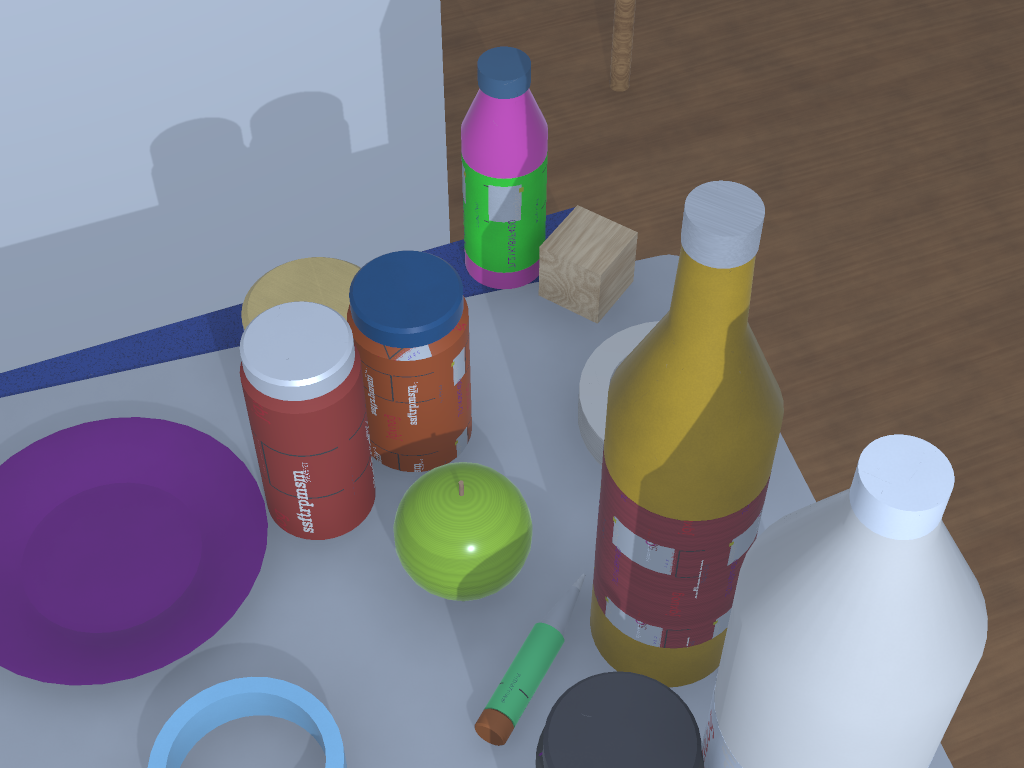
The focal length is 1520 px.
Question: Estimate the true distance between the bottle at [504, 173] and the jar at [308, 419]. Report lengths in mm. A rough figure will do. Say it as you would aloud.
Answer: Two hundred fourteen millimetres.

Question: How far apart are pixel [290, 712] and pixel [885, 688] in real space, point to point? Report lengths in mm. A rough figure will do. Say it as you would aloud.
Answer: Three hundred forty-eight millimetres.

Question: Range to pixel [290, 712]? Report lengths in mm. A rough figure will do. Say it as you would aloud.
Answer: Seven hundred fifty-seven millimetres.

Question: I want to know how far the jar at [308, 419] is from the camera. Report lengths in mm. A rough figure will do. Say it as you would aloud.
Answer: Seven hundred forty-seven millimetres.

